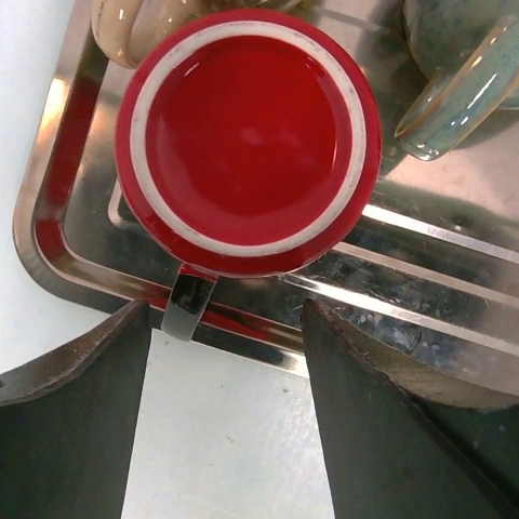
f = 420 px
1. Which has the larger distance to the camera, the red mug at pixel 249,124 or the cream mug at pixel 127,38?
Seen from the camera, of the red mug at pixel 249,124 and the cream mug at pixel 127,38 the further one is the cream mug.
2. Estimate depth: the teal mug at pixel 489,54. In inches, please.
Looking through the camera, the teal mug at pixel 489,54 is about 5.6 in away.
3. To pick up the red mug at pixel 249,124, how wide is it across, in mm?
A grasp on the red mug at pixel 249,124 requires a jaw opening of about 80 mm.
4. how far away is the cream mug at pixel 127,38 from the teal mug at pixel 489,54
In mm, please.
The distance separating the teal mug at pixel 489,54 and the cream mug at pixel 127,38 is roughly 131 mm.
